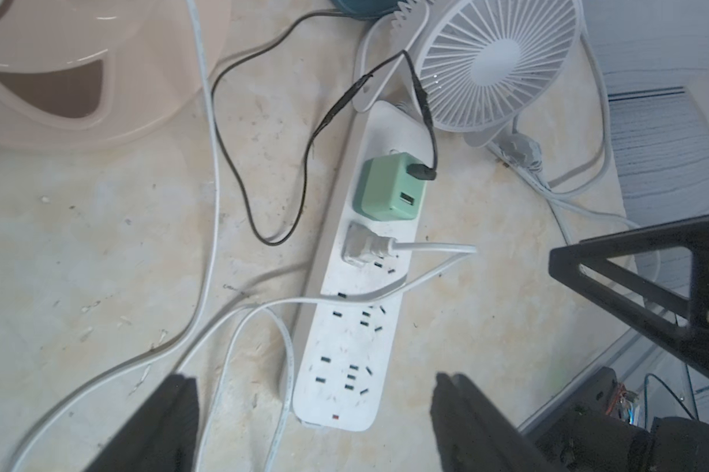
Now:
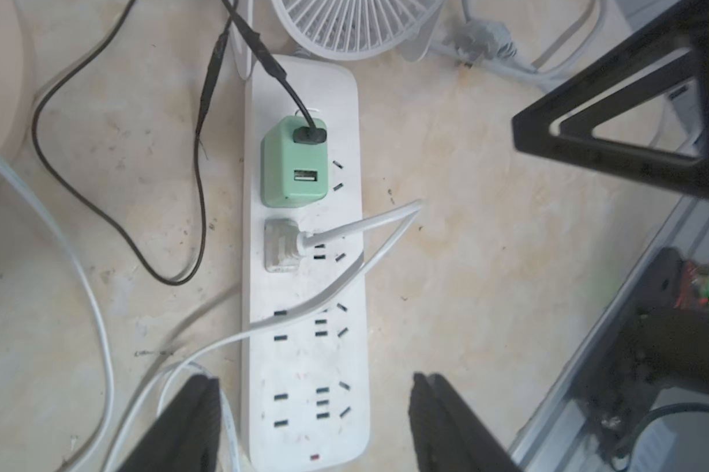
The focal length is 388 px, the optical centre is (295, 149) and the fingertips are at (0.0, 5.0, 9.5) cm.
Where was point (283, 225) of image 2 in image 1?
[365, 230]
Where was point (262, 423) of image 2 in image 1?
[308, 374]
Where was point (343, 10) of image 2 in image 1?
[453, 94]
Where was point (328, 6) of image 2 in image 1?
[445, 87]
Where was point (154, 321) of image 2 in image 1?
[244, 266]
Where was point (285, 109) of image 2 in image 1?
[385, 145]
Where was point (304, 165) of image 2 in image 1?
[408, 191]
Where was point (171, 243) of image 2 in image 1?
[271, 211]
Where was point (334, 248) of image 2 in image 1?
[389, 262]
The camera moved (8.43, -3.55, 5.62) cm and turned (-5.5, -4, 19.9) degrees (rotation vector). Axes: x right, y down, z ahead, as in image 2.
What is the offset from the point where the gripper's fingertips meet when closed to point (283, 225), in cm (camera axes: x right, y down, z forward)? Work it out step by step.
Same point in image 1: (365, 230)
Lens distortion: small
With the camera's turn undone = (365, 230) rotated by (5.5, 4, -19.9) degrees = (409, 160)
Disparity in x = 409 − 283 = 126 px
Pixels from centre = 409 − 295 = 114 px
Depth = (focal length × move right − pixels from centre × move ahead) / disparity = (388 × 8.43 − 114 × 5.62) / 126 = (3270.84 − 640.68) / 126 = 2630.16 / 126 = 20.9 cm
Right of the camera ≈ -0.6 cm
Down from the camera ≈ 3.8 cm
From the fingertips = (right, down, depth) − fingertips = (-0.6, 3.8, 20.9) − (0.0, 5.0, 9.5) = (-0.6, -1.2, 11.4) cm
Between the fingers? no
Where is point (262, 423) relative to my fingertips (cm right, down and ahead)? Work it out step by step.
Same point in image 1: (308, 374)
Lens distortion: small
With the camera's turn undone = (308, 374) rotated by (5.5, 4, -19.9) degrees = (400, 308)
Disparity in x = 400 − 262 = 138 px
Pixels from centre = 400 − 295 = 105 px
Depth = (focal length × move right − pixels from centre × move ahead) / disparity = (388 × 8.43 − 105 × 5.62) / 138 = (3270.84 − 590.1) / 138 = 2680.74 / 138 = 19.4 cm
Right of the camera ≈ -1.7 cm
Down from the camera ≈ 12.8 cm
From the fingertips = (right, down, depth) − fingertips = (-1.7, 12.8, 19.4) − (0.0, 5.0, 9.5) = (-1.7, 7.8, 9.9) cm
Between the fingers? no
